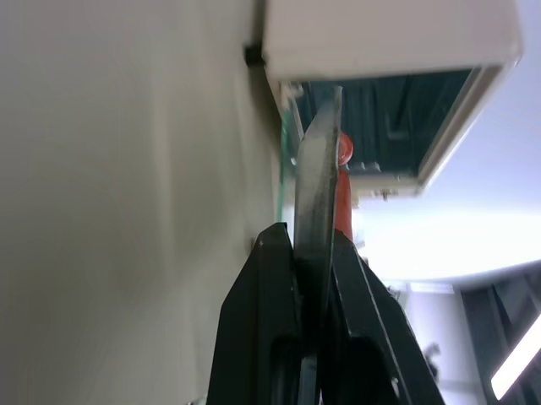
<question>Would you say pixel (235, 42) is behind pixel (320, 153), depth-wise, from the camera's view? Answer in JSON.</question>
<answer>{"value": true}</answer>
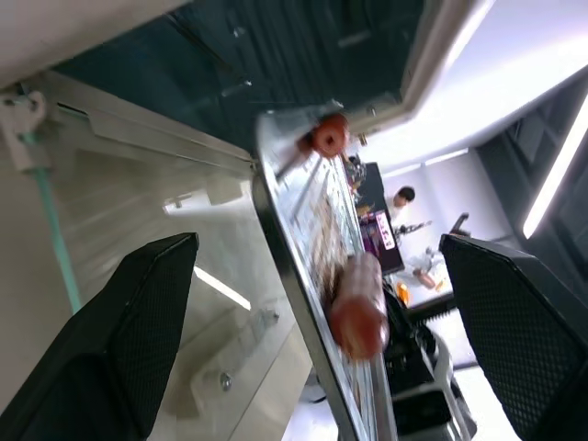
<question>Would you say pixel (58, 19) is behind pixel (408, 317), depth-wise, from the camera's view? Answer in JSON.</question>
<answer>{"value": false}</answer>
